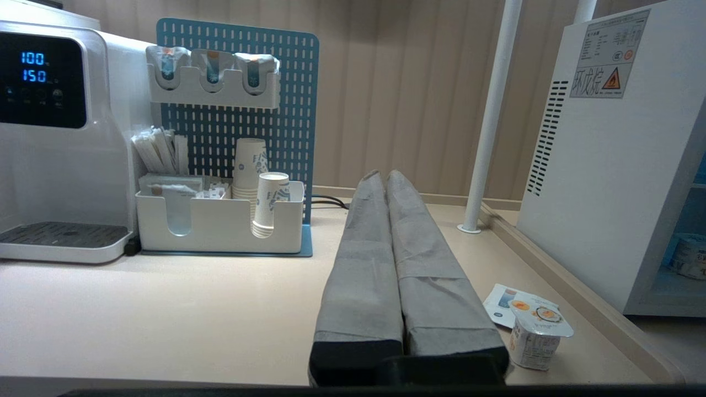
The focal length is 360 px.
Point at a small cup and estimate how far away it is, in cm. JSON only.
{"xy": [251, 148], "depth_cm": 66.1}
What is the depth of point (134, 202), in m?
0.626
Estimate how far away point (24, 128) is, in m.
0.532
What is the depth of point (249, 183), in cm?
67.3
